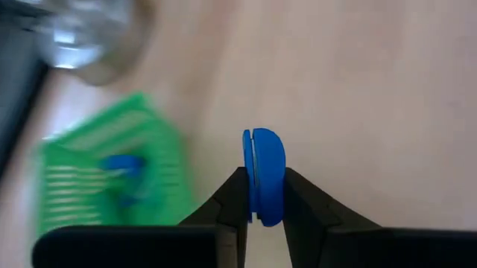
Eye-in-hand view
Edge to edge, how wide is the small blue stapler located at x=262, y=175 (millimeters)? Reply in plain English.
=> The physical width of the small blue stapler located at x=262, y=175 comes out to 14 mm.
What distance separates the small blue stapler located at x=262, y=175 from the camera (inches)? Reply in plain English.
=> The range from the camera to the small blue stapler located at x=262, y=175 is 3.7 in.
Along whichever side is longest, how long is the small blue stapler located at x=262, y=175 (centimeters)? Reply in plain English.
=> Lengthwise, the small blue stapler located at x=262, y=175 comes in at around 3.9 cm.
